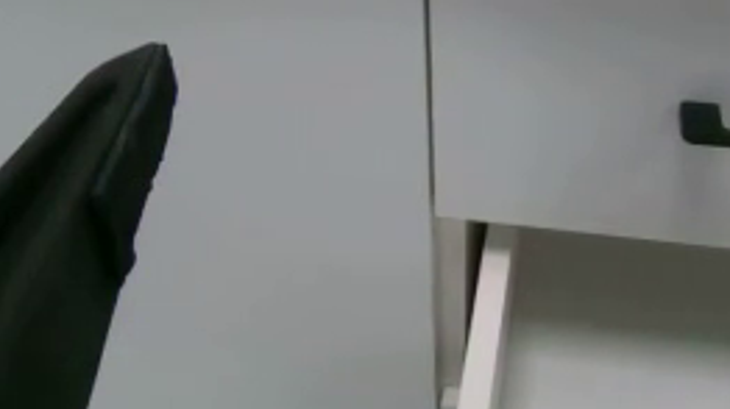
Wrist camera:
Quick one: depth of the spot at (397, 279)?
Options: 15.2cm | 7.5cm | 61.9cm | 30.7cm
61.9cm
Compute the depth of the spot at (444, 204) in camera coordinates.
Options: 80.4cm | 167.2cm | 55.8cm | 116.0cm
55.8cm
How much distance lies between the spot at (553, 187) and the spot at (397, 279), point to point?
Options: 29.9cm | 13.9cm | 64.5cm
13.9cm
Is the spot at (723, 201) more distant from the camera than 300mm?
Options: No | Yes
Yes
